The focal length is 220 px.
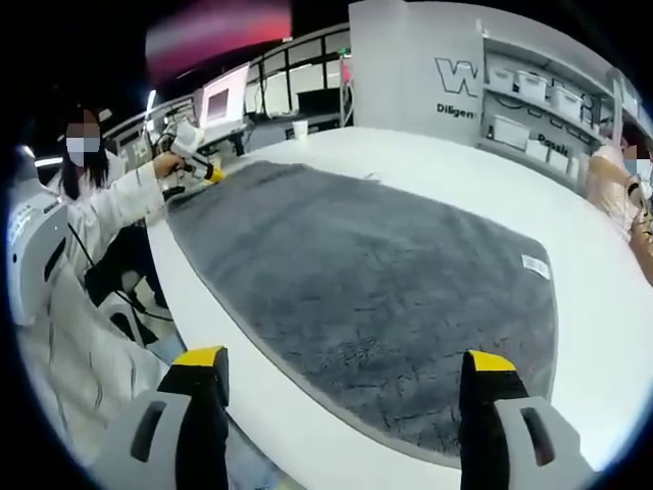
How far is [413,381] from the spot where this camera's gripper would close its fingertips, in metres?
0.059

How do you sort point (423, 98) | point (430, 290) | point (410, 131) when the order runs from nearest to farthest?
1. point (430, 290)
2. point (423, 98)
3. point (410, 131)

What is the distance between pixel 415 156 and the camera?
577 mm

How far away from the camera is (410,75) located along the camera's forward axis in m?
1.877

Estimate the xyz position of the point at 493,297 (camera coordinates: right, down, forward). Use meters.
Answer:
(0.163, 0.045, 0.180)

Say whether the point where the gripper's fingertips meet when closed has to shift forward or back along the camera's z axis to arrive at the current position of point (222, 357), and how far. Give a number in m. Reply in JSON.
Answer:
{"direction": "back", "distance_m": 0.038}

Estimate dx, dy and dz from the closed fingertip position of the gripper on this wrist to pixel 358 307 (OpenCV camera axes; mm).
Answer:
(8, -8, 62)

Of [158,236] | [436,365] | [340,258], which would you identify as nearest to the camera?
[436,365]

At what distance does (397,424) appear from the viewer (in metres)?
0.110

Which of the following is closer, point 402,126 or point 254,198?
point 254,198

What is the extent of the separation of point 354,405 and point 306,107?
4065mm

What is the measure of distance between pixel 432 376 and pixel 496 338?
7.4 cm

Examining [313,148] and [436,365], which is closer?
[436,365]

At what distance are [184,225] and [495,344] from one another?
19.76 inches

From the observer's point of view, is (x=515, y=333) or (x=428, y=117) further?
(x=428, y=117)

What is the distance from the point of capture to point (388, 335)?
166 mm

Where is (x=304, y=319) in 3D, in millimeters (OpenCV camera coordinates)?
(-28, 57, 185)

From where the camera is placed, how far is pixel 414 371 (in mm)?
139

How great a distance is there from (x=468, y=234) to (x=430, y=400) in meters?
0.230

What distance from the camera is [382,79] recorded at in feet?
6.845

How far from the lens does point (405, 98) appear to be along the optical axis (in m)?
2.121

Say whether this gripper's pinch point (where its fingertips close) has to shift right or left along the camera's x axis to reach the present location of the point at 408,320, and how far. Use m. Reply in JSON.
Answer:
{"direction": "right", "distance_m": 0.051}

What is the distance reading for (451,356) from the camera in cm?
14.2

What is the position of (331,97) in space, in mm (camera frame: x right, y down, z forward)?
(-87, -2393, 2669)

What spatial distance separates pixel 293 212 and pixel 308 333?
21.1 centimetres

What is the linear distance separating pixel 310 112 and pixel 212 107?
260.9 cm

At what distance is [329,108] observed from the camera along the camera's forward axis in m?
2.765
